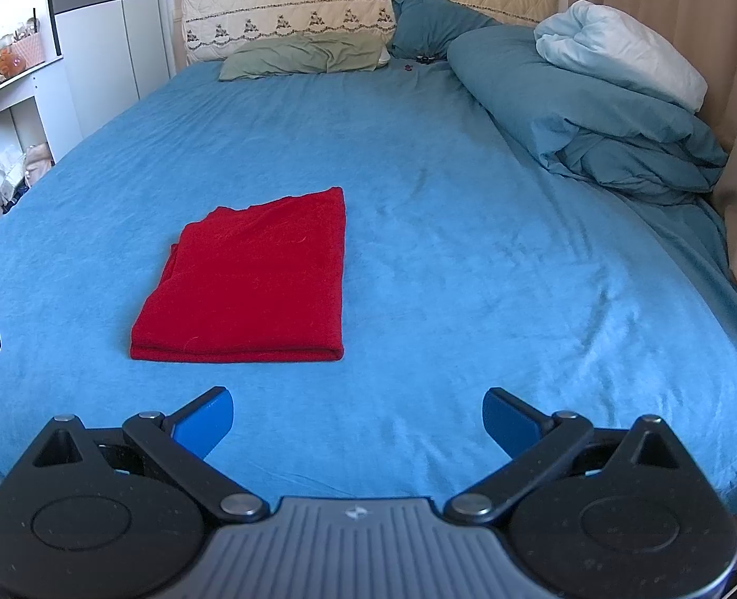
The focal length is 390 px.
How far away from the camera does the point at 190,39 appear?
1.464 m

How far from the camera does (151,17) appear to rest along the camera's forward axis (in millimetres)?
1345

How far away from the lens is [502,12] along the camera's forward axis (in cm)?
144.7

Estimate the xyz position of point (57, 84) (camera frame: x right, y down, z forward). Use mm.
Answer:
(-980, -695, 803)

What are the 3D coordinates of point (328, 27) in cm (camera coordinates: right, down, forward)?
(-17.3, -127.1, 149.8)

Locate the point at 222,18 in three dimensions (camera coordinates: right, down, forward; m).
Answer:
(-0.685, -1.358, 1.424)

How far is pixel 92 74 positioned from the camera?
0.993 m

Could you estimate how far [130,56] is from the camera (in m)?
1.240

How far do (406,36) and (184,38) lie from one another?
1075 mm

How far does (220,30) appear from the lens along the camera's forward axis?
145.7 centimetres

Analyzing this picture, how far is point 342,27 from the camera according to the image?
1.500m

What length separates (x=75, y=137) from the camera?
96.0 cm

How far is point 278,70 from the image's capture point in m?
1.251
